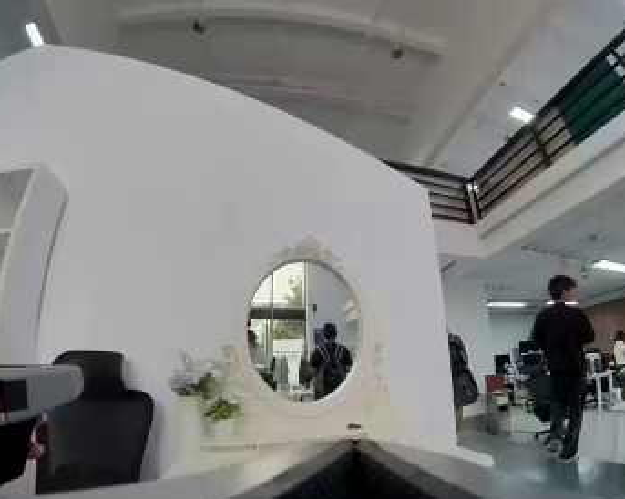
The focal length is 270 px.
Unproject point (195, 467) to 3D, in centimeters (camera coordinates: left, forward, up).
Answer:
(40.9, 70.2, -67.4)

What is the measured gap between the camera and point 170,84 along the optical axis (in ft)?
5.198

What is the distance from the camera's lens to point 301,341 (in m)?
1.050

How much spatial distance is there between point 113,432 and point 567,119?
3.979 metres

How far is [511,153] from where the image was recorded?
2876 mm

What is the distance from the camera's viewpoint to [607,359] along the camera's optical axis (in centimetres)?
315.2

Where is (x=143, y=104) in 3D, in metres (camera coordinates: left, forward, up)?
(0.990, 1.491, 0.867)

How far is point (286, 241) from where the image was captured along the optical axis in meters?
1.196

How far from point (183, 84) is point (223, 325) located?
4.885 ft

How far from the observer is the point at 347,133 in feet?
17.238

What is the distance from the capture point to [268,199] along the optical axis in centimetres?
128.4

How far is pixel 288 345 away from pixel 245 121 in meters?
1.199

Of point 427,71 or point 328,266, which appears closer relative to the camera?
point 328,266

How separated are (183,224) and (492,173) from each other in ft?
11.784

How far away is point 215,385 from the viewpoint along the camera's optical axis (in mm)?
888

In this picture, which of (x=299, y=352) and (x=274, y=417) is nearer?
(x=274, y=417)

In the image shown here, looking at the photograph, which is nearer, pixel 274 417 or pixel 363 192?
pixel 274 417

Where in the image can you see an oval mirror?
(303, 330)
